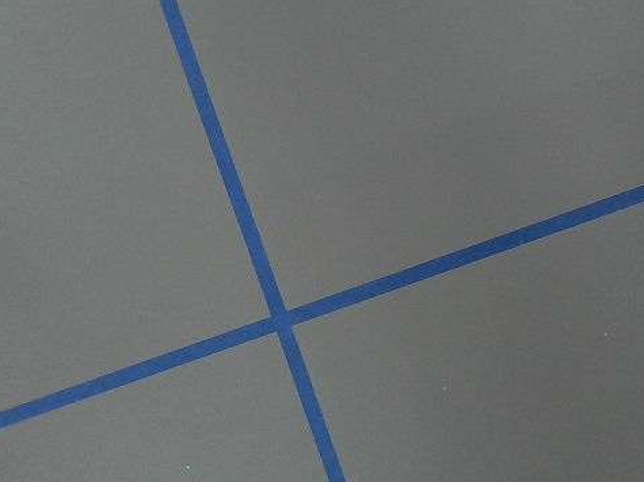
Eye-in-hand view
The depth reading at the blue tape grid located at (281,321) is 16.2 in.
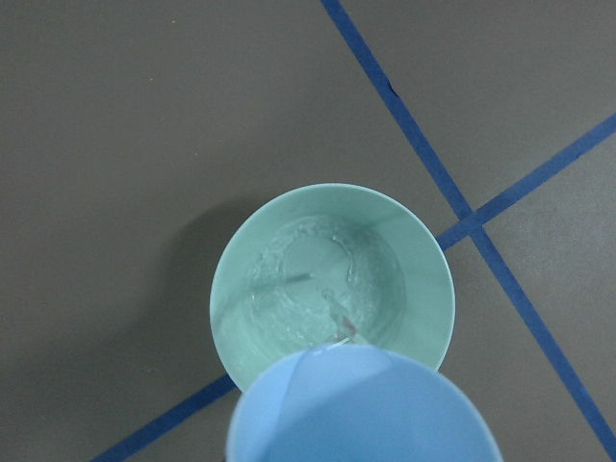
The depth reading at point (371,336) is 10.2 in.
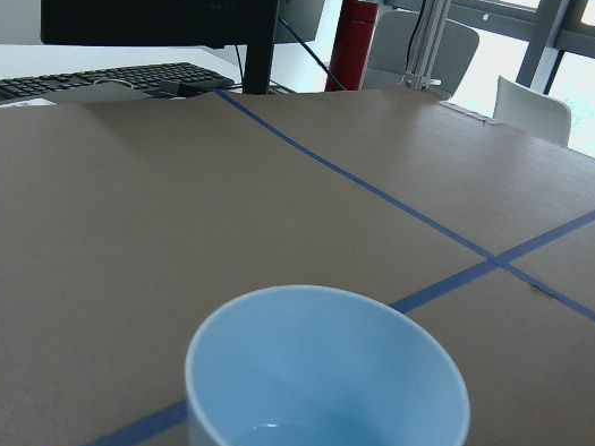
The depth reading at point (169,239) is 13.5 in.
